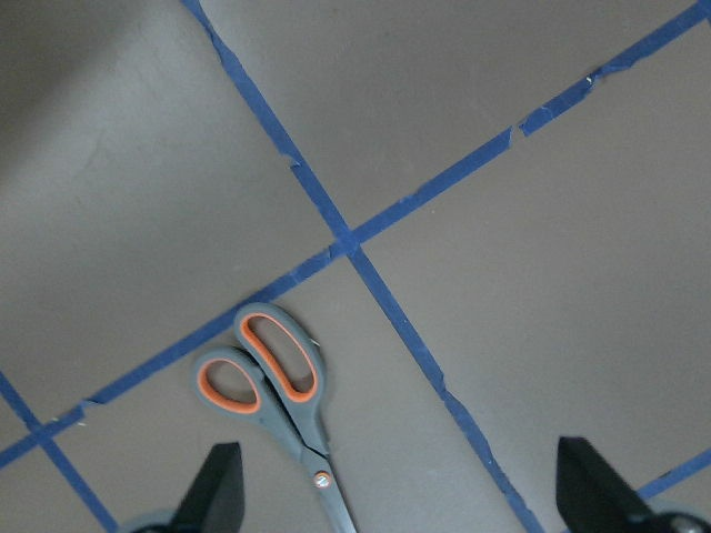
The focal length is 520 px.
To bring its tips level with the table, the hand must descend 15.9 centimeters.
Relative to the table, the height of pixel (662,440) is 0.0 centimeters.
